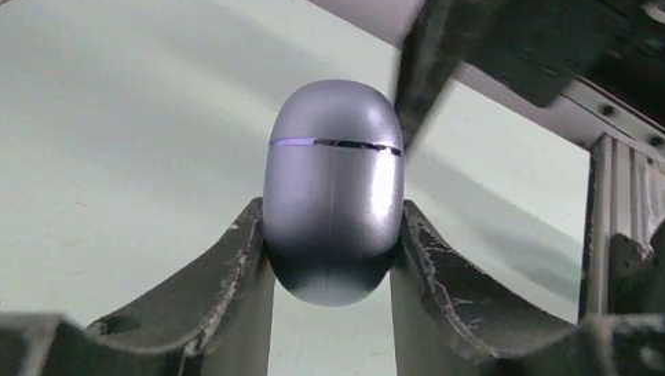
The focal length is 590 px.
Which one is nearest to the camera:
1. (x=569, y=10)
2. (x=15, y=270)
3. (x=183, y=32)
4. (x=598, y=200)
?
(x=569, y=10)

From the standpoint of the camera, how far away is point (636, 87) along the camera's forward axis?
20.5cm

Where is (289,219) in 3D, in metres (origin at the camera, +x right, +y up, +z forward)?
(-0.008, -0.006, 0.110)

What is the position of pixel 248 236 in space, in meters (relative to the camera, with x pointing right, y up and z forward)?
(-0.016, -0.009, 0.115)

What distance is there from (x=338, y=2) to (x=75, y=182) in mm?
521

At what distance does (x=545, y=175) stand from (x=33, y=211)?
23.21 inches

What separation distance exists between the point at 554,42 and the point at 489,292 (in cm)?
13.2

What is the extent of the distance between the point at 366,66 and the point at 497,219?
0.877ft

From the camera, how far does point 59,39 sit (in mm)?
632

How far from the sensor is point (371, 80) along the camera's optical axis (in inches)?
30.34

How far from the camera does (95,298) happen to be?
46.8 cm

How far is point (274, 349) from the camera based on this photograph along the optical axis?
42mm

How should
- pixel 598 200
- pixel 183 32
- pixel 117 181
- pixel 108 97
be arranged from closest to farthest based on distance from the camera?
pixel 117 181 < pixel 108 97 < pixel 183 32 < pixel 598 200

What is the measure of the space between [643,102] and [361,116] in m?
0.142

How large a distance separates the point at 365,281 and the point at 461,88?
775 mm

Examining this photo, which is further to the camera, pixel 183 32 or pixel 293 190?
pixel 183 32

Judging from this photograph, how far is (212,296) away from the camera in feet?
0.288

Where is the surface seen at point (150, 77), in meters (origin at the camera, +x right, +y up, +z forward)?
(-0.197, 0.120, 0.640)

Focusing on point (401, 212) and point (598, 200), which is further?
point (598, 200)

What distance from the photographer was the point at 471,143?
29.74 inches

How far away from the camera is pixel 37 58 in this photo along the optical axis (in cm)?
60.5

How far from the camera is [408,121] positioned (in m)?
0.171

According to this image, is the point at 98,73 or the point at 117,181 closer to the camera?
the point at 117,181
